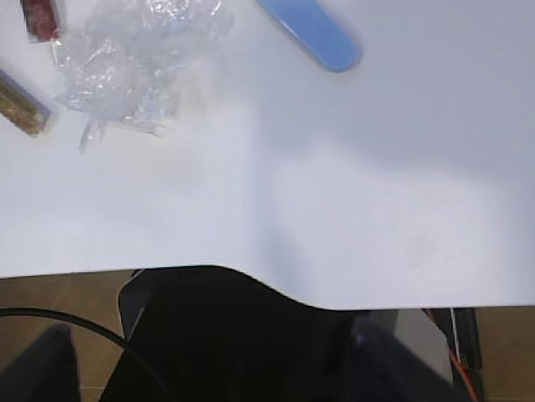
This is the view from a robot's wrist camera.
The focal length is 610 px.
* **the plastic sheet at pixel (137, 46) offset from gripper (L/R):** 0.029 meters left
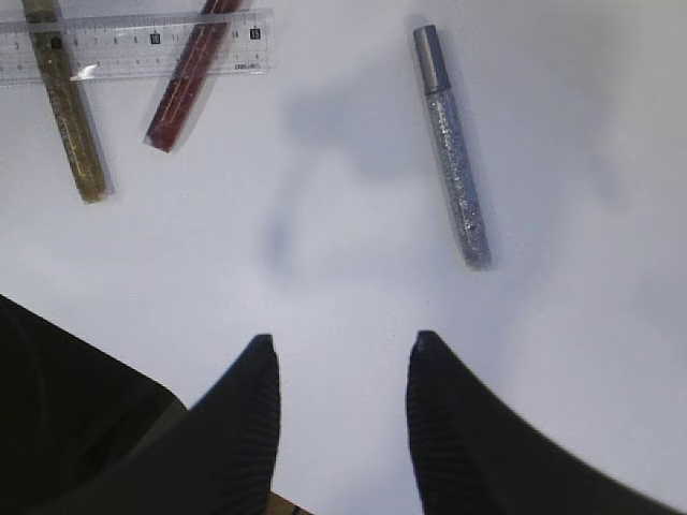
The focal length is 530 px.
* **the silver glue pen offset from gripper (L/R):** 0.061 meters right
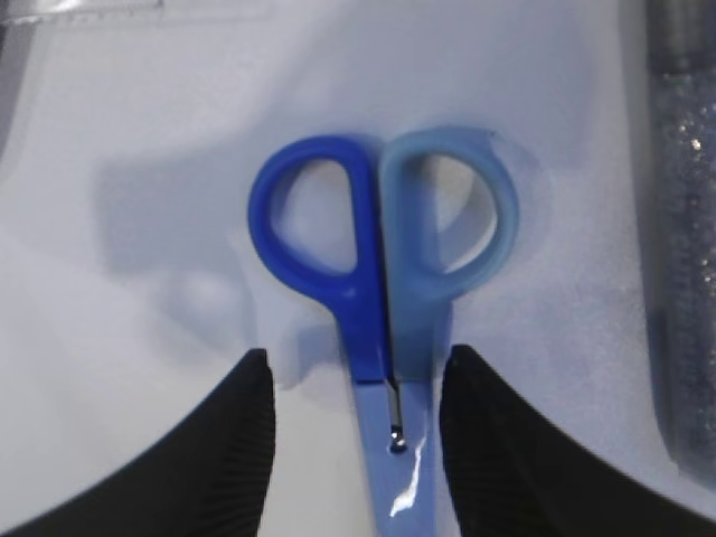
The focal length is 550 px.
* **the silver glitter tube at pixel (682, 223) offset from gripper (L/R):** 0.060 meters right
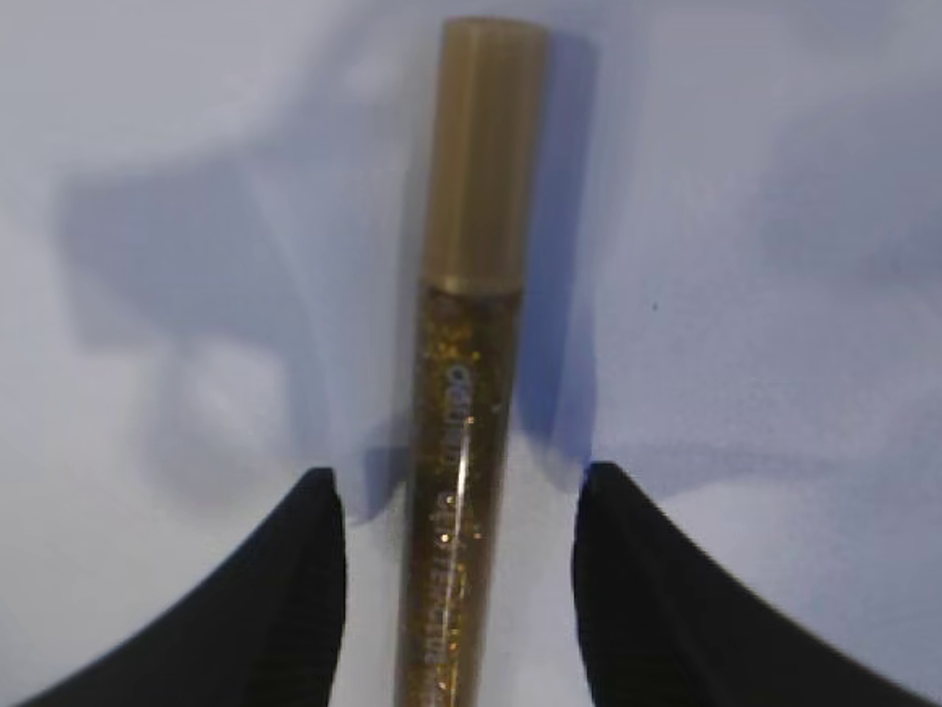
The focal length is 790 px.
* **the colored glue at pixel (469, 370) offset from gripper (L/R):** 0.002 meters right
